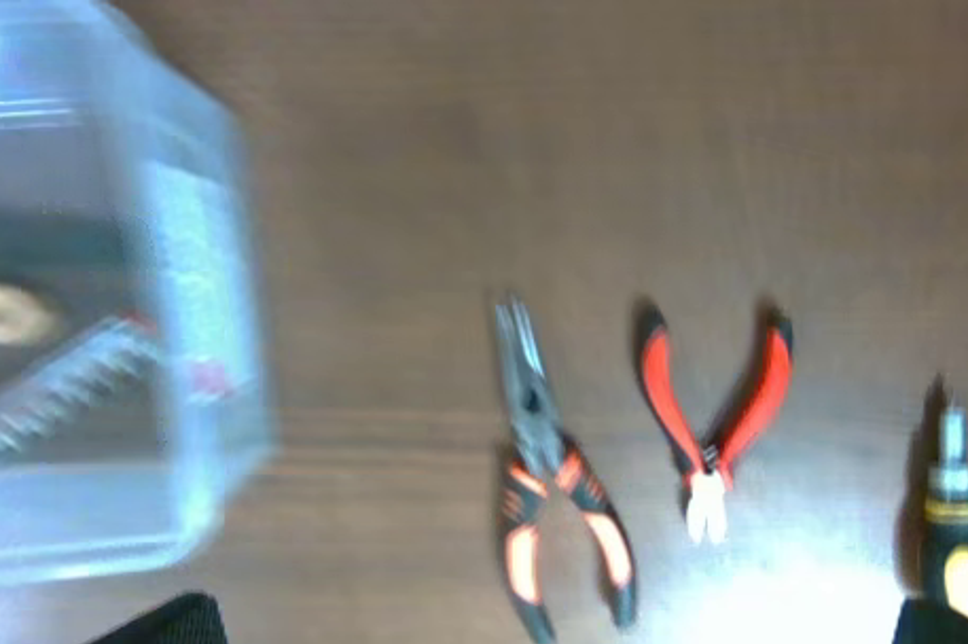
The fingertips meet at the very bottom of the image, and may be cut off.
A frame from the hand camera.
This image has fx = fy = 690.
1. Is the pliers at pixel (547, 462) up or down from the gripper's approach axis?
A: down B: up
A
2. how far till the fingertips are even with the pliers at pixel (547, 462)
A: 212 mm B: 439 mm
A
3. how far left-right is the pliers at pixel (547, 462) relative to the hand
6 mm left
